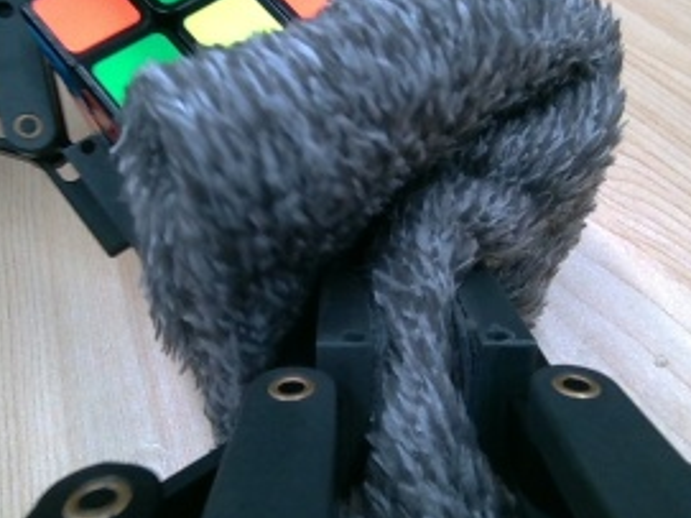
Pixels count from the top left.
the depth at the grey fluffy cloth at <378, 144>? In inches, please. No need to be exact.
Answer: ~3 inches
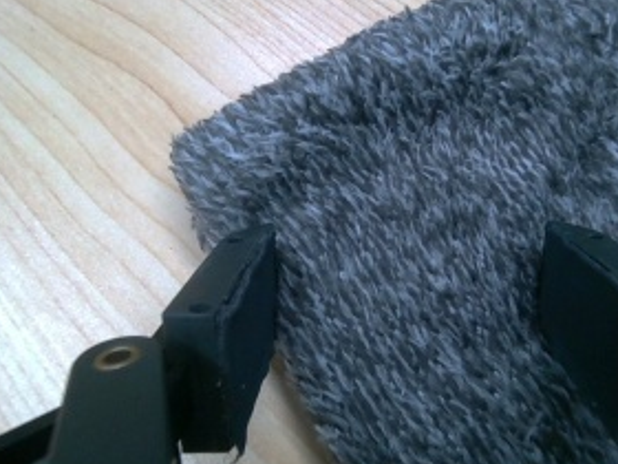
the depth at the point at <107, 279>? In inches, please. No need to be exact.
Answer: ~5 inches
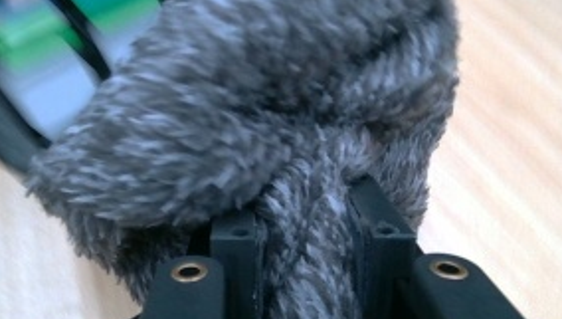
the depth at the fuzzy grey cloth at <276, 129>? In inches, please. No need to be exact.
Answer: ~3 inches
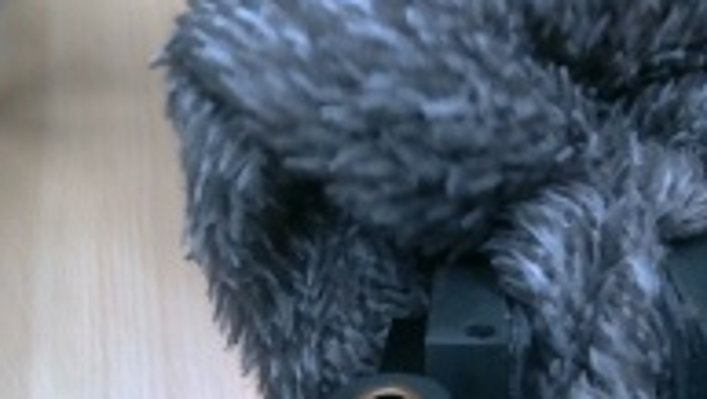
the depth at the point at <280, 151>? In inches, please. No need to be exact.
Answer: ~3 inches
